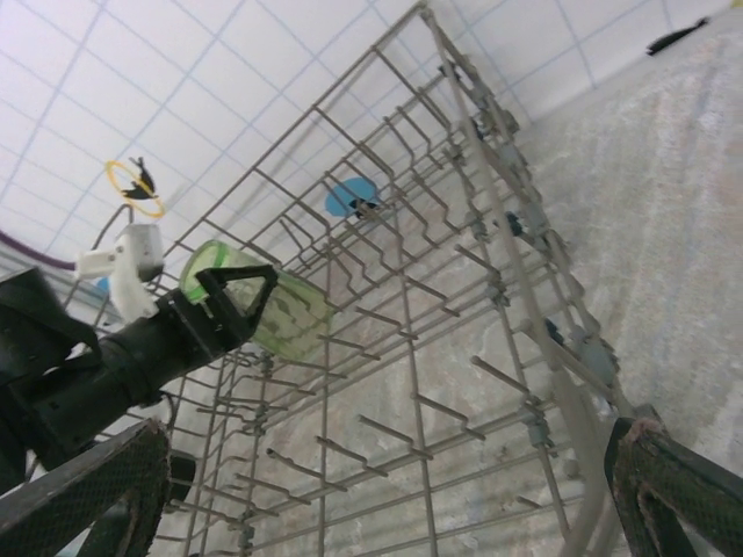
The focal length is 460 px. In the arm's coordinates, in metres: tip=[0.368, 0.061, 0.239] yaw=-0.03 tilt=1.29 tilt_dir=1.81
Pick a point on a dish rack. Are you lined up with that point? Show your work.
Dish rack: pixel (439, 429)
Going straight down, the gripper lands: below the image
Gap right in the image ≈ -0.147 m
Gap up in the image ≈ 0.120 m
Image right, in the arm's axes = (cos(yaw), sin(yaw)) = (cos(-0.03), sin(-0.03)) = (1.000, -0.030)
Image up, in the arm's axes = (-sin(yaw), cos(yaw)) = (0.030, 1.000)
Move = gap right × image right + gap up × image up = -0.147 × (1.000, -0.030) + 0.120 × (0.030, 1.000) = (-0.143, 0.124) m
Target = tip + move = (0.368, 0.061) + (-0.143, 0.124) = (0.225, 0.185) m
Length of the move = √((-0.143)² + 0.124²) = 0.189 m
Lined up (within 0.02 m)? 0.189 ≥ 0.02, so no
